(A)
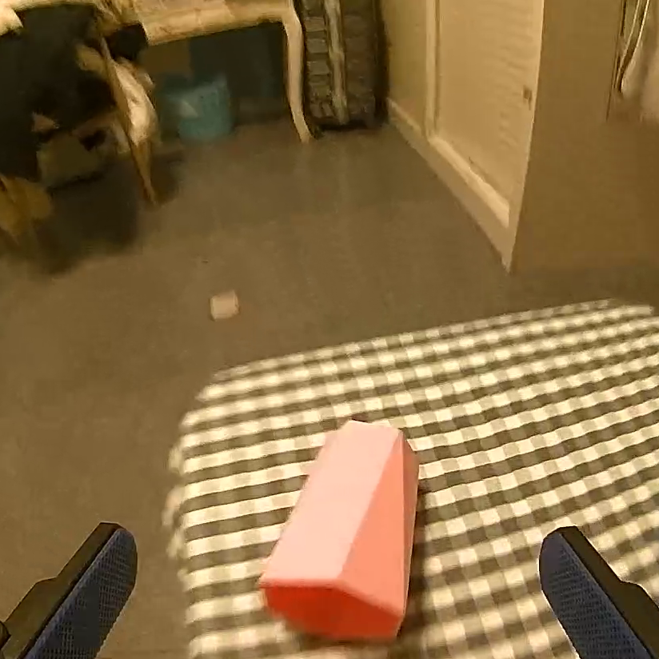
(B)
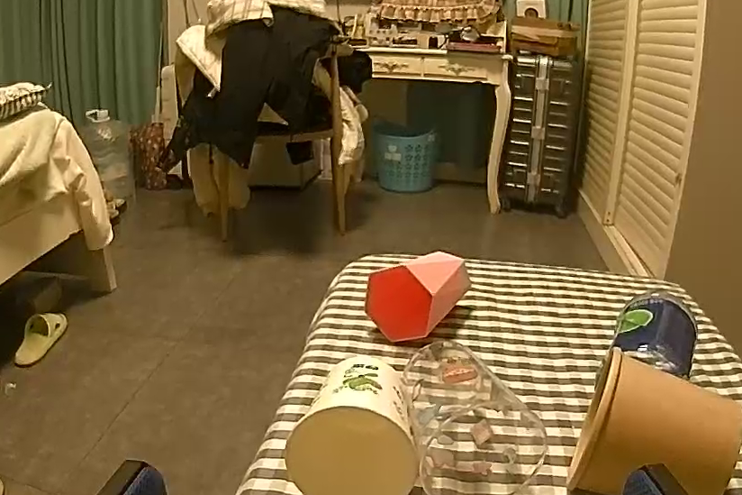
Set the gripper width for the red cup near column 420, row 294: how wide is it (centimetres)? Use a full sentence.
The breadth of the red cup near column 420, row 294 is about 6.2 centimeters.

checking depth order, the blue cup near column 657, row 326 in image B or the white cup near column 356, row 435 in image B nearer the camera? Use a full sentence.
Between the blue cup near column 657, row 326 in image B and the white cup near column 356, row 435 in image B, the one that comes first in depth is the white cup.

